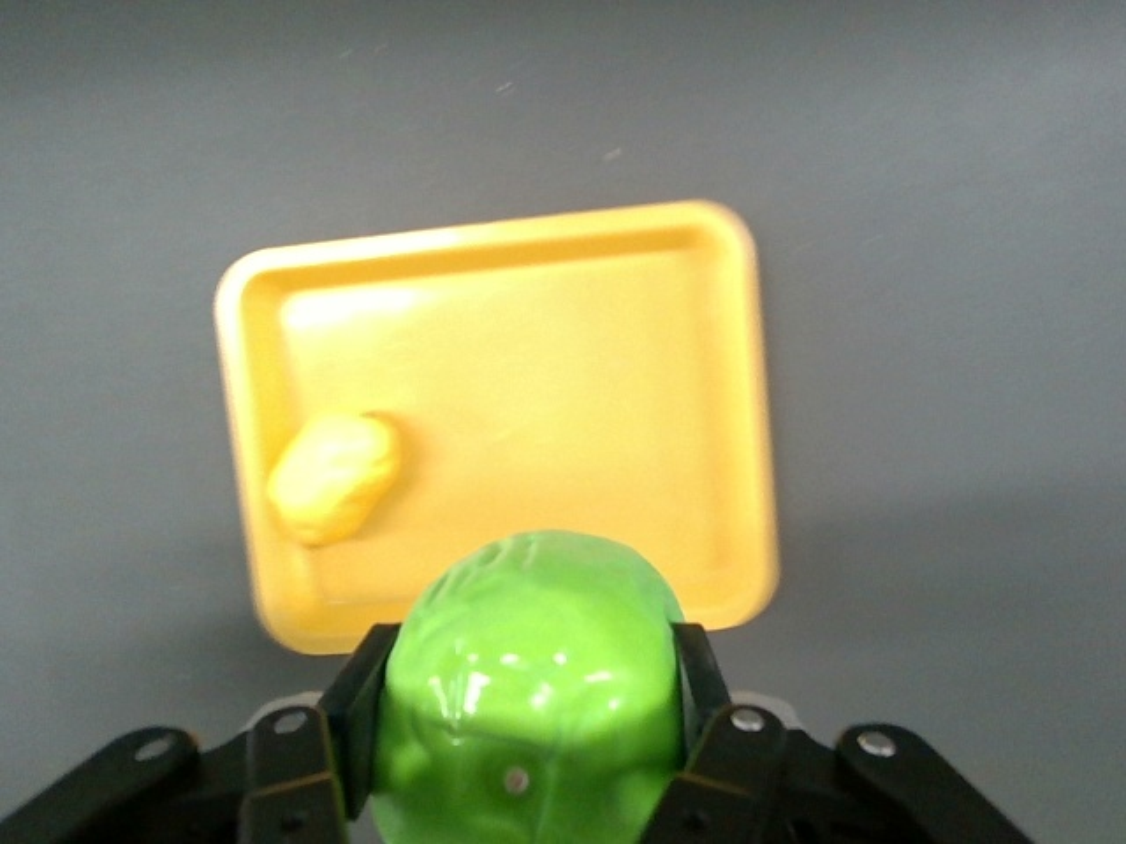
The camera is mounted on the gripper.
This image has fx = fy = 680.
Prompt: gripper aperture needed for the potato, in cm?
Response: 6.8 centimeters.

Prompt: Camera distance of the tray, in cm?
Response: 44.6 centimeters.

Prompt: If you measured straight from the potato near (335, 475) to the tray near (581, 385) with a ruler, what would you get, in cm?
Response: 16.4 centimeters.

